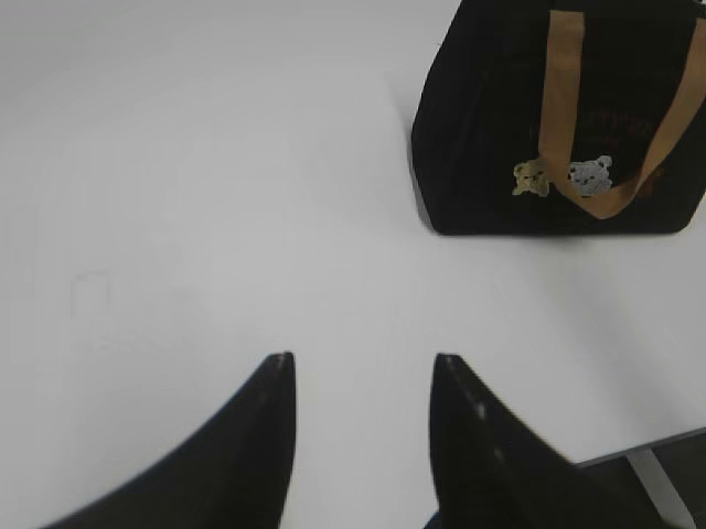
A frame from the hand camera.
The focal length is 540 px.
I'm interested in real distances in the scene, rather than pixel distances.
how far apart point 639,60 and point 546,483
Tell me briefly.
Around 33.2 cm, point to point.
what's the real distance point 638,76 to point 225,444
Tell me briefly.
Around 35.0 cm, point to point.
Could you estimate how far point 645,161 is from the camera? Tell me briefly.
Looks like 37.7 cm.
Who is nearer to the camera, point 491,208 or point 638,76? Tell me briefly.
Point 638,76 is closest.
